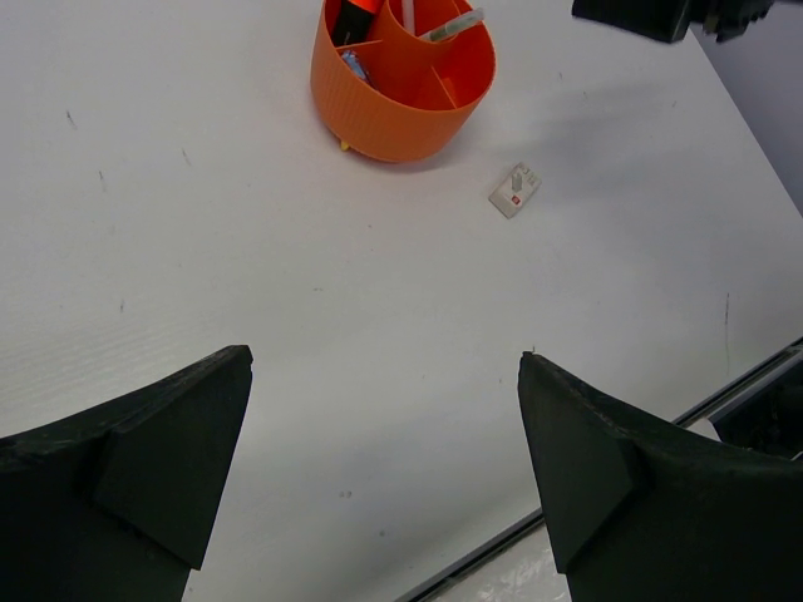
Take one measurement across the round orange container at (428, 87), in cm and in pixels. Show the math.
Physical span: about 15.1 cm
Opposite edges: (311, 80), (491, 80)
Span in the image = 491 - 311 = 180 px
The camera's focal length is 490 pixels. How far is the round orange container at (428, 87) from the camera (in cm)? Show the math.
Depth = focal length * physical span / span in the image = 490 * 15.1 / 180 = 41.1 cm
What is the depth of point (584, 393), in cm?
10.7
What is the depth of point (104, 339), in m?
0.340
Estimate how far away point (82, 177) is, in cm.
36.5
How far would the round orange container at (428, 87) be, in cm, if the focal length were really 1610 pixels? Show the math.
Depth = focal length * physical span / span in the image = 1610 * 15.1 / 180 = 135.1 cm
